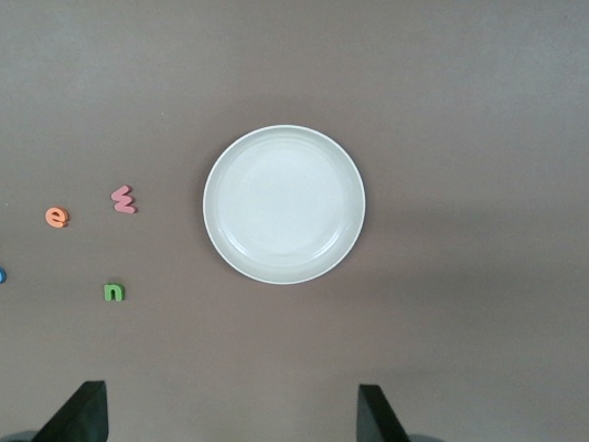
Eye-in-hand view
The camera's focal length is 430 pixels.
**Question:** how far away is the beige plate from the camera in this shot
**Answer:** 54.2 centimeters.

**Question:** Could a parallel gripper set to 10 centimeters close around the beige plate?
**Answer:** No.

